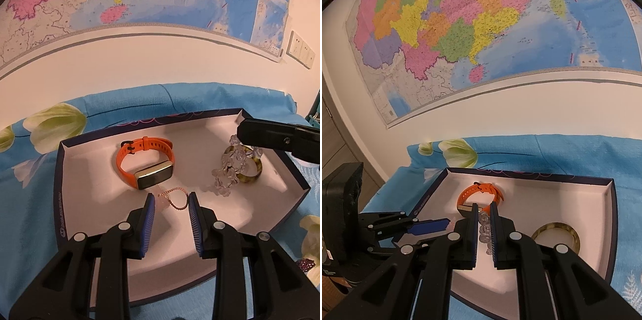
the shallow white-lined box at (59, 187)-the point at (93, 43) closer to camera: The shallow white-lined box at (59, 187).
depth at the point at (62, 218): 11.5 cm.
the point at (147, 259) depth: 11.6 cm.
